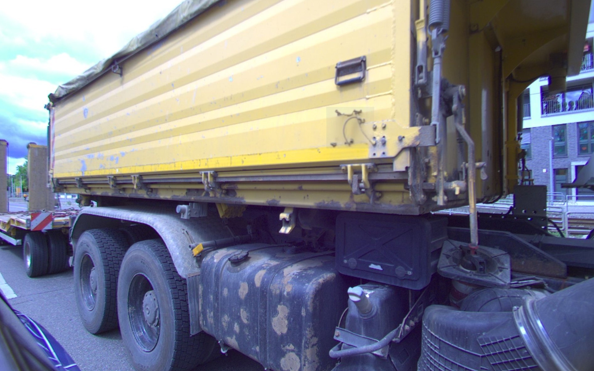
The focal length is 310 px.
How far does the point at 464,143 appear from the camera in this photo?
3.93 ft

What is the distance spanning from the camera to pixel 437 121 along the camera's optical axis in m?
1.29

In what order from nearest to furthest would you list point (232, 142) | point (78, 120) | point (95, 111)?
point (232, 142) → point (95, 111) → point (78, 120)

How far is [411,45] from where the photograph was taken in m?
1.09

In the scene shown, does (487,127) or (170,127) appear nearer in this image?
(487,127)

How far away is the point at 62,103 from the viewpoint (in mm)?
3601

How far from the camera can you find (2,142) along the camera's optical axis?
1157 cm

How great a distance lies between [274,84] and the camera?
1457 millimetres

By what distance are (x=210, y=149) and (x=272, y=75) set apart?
0.69 m

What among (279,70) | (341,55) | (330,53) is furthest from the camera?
(279,70)

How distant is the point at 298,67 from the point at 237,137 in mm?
702

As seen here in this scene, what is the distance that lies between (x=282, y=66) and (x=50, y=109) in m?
3.99

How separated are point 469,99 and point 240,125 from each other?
4.08 feet

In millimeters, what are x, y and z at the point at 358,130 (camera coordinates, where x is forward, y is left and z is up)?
(1199, -233, 205)

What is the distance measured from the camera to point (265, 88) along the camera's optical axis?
1517 mm

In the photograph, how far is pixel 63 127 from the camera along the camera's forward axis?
3.65 metres

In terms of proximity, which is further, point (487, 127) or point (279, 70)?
point (279, 70)

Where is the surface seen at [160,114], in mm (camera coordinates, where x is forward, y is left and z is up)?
(1947, 866, 440)

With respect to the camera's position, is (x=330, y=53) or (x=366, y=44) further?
(x=330, y=53)

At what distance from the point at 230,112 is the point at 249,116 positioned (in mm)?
148

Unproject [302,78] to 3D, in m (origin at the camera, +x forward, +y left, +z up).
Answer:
(1.38, -0.02, 0.46)

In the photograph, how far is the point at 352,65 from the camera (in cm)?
109

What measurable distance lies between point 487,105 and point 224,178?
47.4 inches
